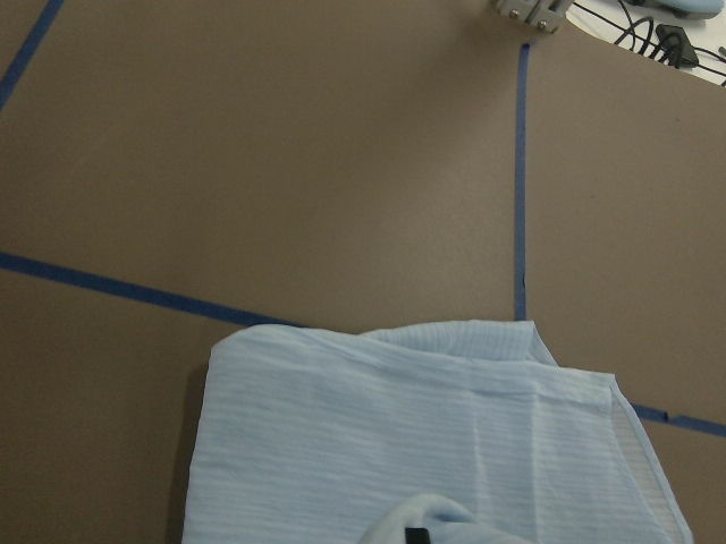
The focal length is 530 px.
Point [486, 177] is 0.00 metres above the tabletop.
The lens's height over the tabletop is 0.34 metres.
